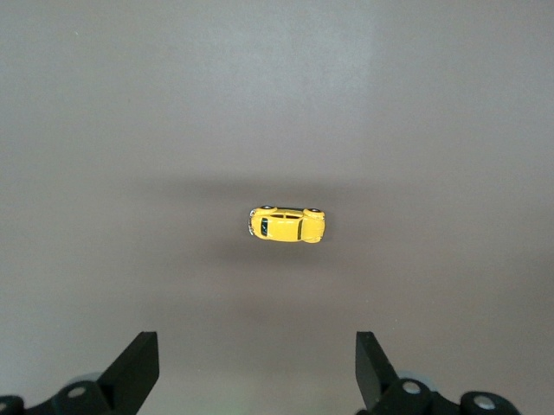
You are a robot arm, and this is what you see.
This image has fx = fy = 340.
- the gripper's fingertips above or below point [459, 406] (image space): above
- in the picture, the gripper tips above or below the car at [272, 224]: below
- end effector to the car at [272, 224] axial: 0.30 m
